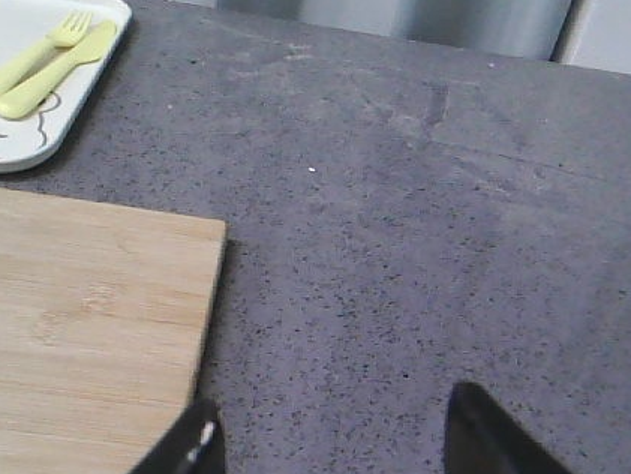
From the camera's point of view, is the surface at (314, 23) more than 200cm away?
No

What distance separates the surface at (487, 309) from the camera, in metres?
0.412m

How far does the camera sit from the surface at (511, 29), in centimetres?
71.2cm

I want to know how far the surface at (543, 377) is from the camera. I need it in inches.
14.9in

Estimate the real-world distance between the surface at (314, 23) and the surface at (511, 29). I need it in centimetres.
19.0cm

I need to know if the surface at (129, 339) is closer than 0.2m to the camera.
No

